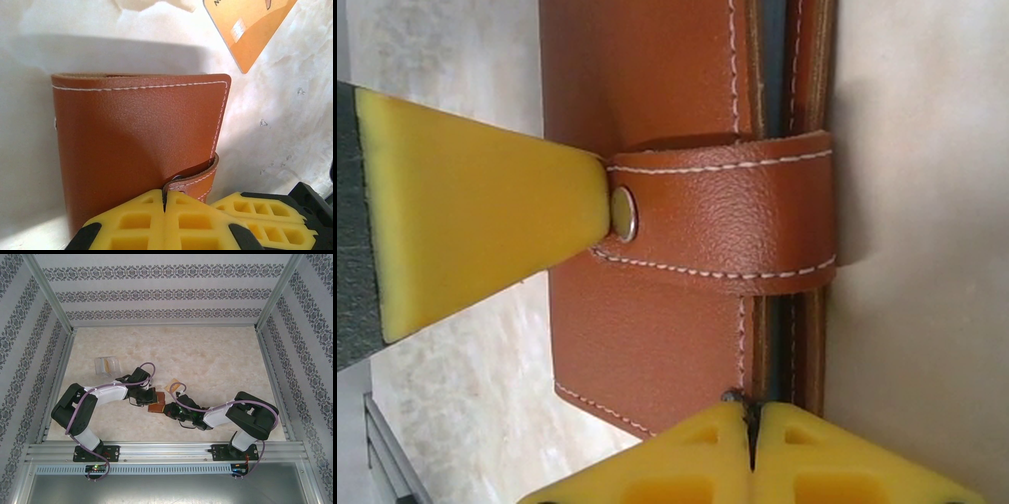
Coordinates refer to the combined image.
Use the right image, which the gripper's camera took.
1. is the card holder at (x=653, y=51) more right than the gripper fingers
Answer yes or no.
No
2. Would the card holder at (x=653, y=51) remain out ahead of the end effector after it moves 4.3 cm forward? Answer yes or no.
No
